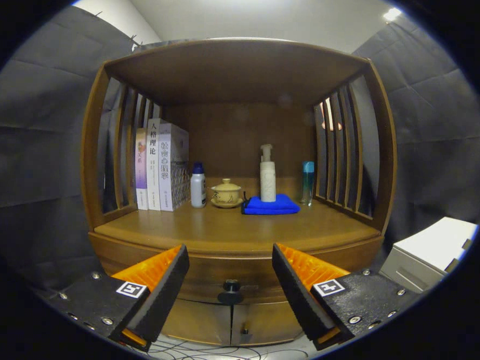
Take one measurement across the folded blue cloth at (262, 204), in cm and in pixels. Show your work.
Actual size ≈ 13.3 cm
Edges: (241, 206), (294, 203)
Apparent size = √((294 − 241)² + (206 − 203)²) = 53 px
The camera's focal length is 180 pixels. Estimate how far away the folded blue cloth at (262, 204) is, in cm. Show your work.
Depth = focal length × actual size / apparent size = 180 × 13.3 / 53 = 45.2 cm
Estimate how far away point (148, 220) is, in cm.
34.8
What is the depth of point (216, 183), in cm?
57.2
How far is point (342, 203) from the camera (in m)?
0.37
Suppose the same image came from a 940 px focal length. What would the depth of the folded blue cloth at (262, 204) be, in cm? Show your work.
Depth = focal length × actual size / apparent size = 940 × 13.3 / 53 = 235.9 cm
